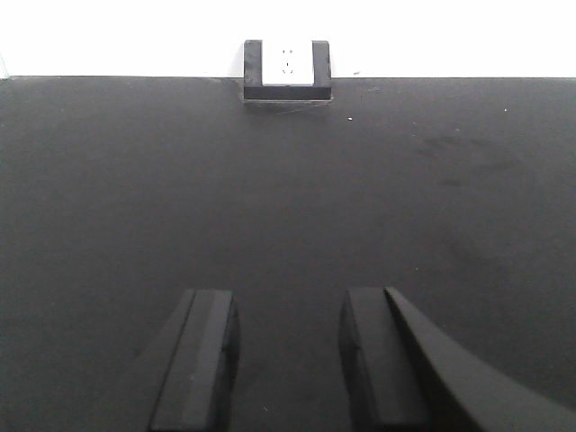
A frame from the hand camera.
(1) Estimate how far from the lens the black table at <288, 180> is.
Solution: 564 mm
